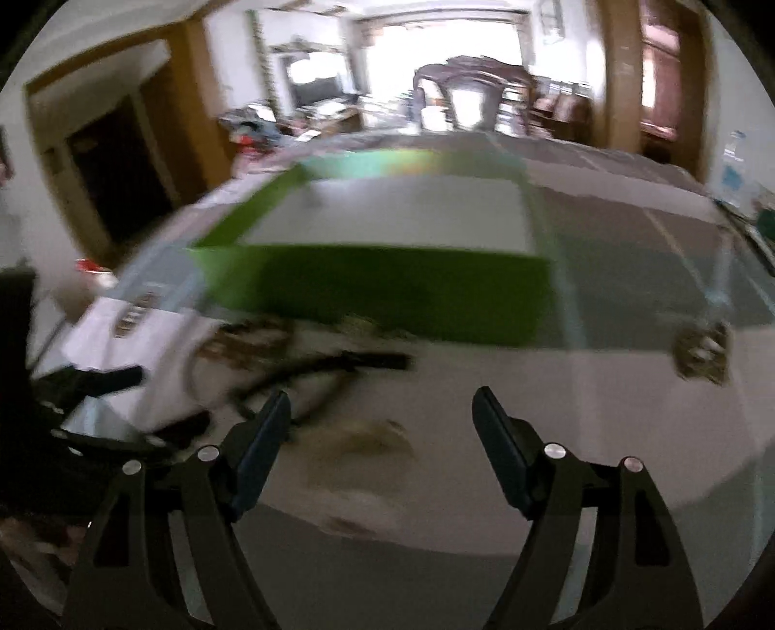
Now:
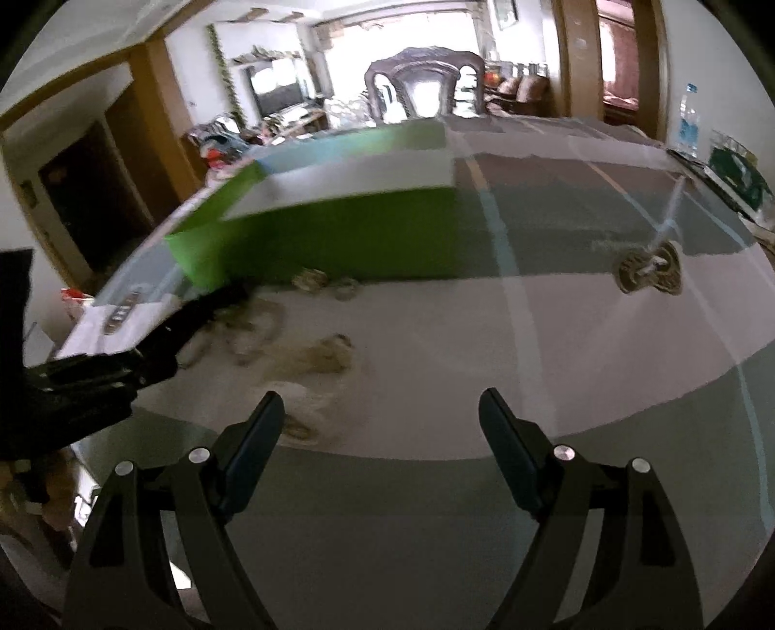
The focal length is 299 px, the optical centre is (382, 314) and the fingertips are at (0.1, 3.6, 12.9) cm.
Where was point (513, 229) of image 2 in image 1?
[582, 292]
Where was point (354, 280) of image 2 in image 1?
[409, 334]
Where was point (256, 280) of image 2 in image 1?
[293, 311]
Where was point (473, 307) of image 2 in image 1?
[541, 387]
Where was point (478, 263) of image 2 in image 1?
[546, 329]
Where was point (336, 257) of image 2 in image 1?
[391, 303]
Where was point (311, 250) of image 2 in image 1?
[362, 291]
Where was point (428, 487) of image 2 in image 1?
[477, 581]
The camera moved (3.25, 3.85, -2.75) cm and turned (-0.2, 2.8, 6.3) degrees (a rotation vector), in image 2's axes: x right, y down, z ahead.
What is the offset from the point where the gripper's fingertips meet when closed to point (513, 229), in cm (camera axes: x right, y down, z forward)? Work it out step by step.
In image 1: (582, 292)
Lens distortion: too large to triangulate
Depth by eye ≈ 24.4 cm
Right of the camera ≈ 11.8 cm
Down from the camera ≈ -7.7 cm
From the fingertips = (right, down, depth) - fingertips = (11.8, -7.7, 24.4) - (0.1, 3.6, 12.9) = (11.7, -11.3, 11.5) cm
Between the fingers? no
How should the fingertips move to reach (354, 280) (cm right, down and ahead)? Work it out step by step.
In image 1: (409, 334)
Lens distortion: small
Without the rotation = (409, 334) rotated by (0.2, -2.8, -6.3) degrees = (396, 331)
Shift in y = 331 - 280 = 51 px
Pixels from centre = 331 - 314 = 17 px
Depth = (focal length · move down - pixels from centre · move ahead) / shift = (299 · 3.85 - 17 · (-2.75)) / 51 = (1151.15 - (-46.75)) / 51 = 1197.9 / 51 = 23.5 cm
Right of the camera = (x - centre x) · depth / focal length = (354 - 382) · 23.5 / 299 = -2.2 cm
Down from the camera = (y - centre y) · depth / focal length = (280 - 314) · 23.5 / 299 = -2.7 cm
From the fingertips = (right, down, depth) - fingertips = (-2.2, -2.7, 23.5) - (0.1, 3.6, 12.9) = (-2.3, -6.3, 10.6) cm
Between the fingers? no
